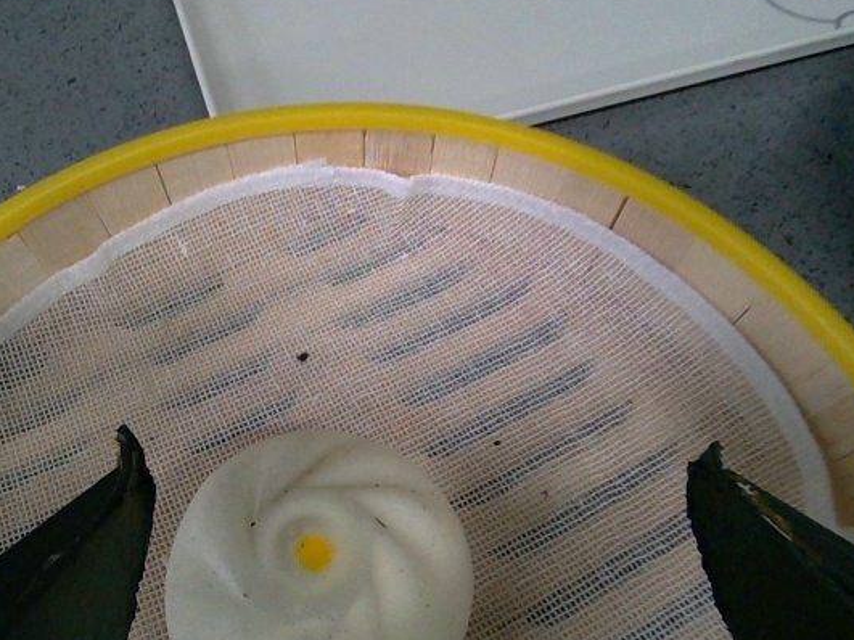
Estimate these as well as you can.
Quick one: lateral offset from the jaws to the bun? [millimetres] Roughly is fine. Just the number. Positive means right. -15
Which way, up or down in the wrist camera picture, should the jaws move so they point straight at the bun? down
